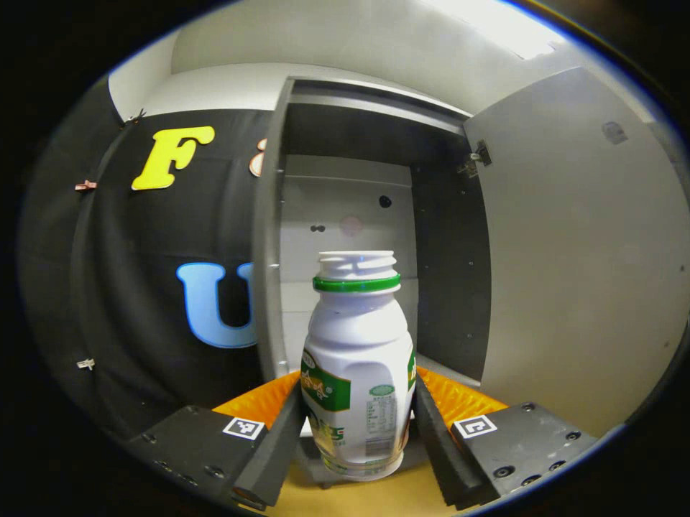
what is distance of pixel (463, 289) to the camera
41.7 cm.
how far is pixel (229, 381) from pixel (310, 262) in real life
53.7 cm.
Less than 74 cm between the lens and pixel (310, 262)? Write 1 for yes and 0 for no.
1
